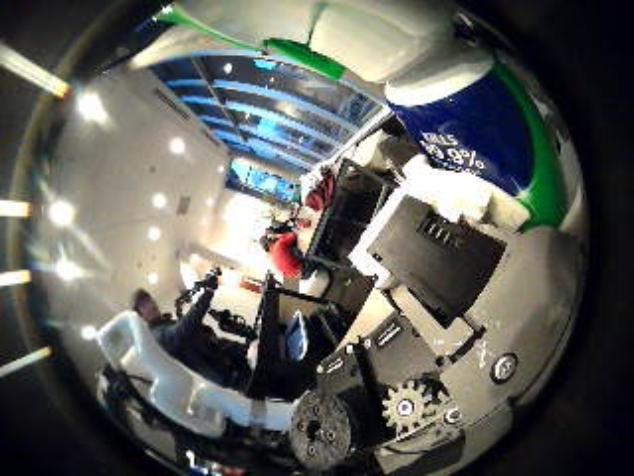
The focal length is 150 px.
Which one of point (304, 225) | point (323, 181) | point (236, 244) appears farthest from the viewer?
point (236, 244)

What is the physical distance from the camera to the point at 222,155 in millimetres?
4872

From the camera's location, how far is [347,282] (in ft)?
5.164

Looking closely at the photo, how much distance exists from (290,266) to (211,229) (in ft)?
18.435

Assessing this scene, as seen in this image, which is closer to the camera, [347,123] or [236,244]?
[347,123]

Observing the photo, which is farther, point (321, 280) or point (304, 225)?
point (321, 280)

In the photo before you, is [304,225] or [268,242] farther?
[268,242]

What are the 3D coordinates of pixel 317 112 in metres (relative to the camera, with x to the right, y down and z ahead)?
(0.063, -2.317, 2.334)

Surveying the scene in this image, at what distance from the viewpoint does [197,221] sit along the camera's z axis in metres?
4.628

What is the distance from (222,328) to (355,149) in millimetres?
2647

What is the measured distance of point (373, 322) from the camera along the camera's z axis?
32.4 cm

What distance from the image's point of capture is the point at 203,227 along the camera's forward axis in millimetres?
5101

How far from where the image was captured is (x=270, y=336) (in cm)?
64.7

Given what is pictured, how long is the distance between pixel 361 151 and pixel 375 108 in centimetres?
96.1

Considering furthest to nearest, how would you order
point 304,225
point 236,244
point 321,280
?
point 236,244, point 321,280, point 304,225

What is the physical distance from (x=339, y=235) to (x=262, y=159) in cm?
496.8

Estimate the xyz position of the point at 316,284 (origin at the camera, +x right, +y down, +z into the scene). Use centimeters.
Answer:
(1.7, 63.7, 189.3)

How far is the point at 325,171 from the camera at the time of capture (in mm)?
1426

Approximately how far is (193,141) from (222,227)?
11.766 feet

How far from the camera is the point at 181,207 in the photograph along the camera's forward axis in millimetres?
3611

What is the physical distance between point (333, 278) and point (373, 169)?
1.413 meters

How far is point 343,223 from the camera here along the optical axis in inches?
90.14

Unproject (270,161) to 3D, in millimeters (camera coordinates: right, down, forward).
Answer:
(-1742, -2903, 5459)
